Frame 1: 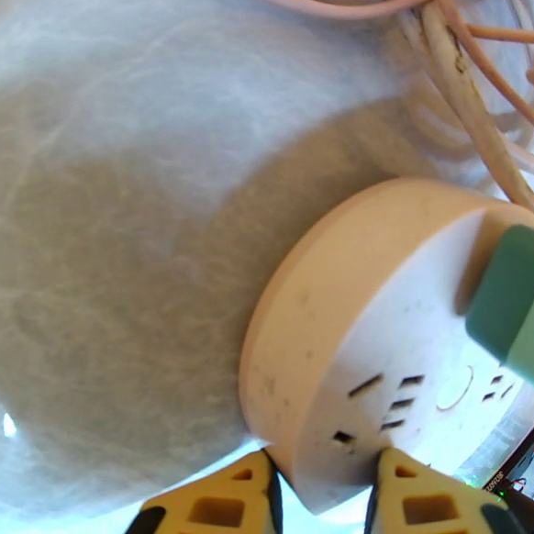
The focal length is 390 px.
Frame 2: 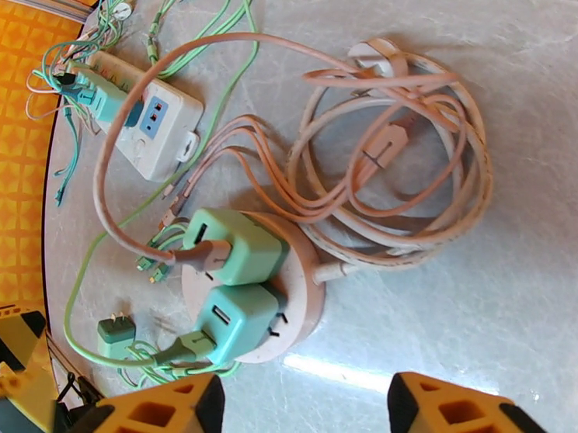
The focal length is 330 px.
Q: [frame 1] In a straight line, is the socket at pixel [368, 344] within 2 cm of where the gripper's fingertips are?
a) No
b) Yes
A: a) No
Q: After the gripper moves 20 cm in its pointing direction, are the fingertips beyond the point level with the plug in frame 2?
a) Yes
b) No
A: a) Yes
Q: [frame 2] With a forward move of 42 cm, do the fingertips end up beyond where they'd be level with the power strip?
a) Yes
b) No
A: a) Yes
